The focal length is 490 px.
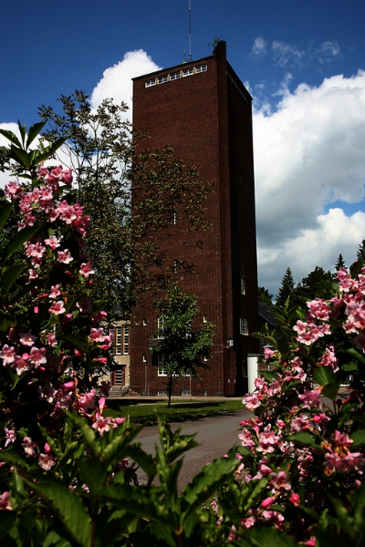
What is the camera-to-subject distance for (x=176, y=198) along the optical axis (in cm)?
1881

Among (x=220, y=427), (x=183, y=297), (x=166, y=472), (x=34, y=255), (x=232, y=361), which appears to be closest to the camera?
(x=166, y=472)

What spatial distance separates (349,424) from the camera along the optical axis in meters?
2.04

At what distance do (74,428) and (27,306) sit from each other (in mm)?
659

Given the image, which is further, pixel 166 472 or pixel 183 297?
pixel 183 297

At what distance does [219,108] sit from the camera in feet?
131

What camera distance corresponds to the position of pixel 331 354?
215cm

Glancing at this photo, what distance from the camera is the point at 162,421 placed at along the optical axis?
1.53 metres

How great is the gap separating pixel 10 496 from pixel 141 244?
1823 cm

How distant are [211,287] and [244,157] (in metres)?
12.7

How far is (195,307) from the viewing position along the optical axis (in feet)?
91.7

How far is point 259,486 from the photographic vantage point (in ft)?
5.05

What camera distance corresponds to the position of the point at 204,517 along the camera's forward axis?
1639 millimetres

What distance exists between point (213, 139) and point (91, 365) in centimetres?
3902

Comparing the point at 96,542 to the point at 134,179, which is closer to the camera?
the point at 96,542

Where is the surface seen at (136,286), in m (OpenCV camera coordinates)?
(-1.72, 0.49, 18.47)

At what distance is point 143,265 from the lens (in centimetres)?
1928

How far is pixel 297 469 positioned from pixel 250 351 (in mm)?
39661

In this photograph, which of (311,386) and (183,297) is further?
(183,297)

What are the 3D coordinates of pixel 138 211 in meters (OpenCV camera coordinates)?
(-1.67, -2.35, 18.62)

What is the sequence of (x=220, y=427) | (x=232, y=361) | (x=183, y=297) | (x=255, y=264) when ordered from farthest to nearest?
(x=255, y=264), (x=232, y=361), (x=183, y=297), (x=220, y=427)

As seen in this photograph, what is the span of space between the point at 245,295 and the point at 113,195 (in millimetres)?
25080

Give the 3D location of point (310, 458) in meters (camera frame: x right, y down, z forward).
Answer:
(0.57, 0.81, 2.18)
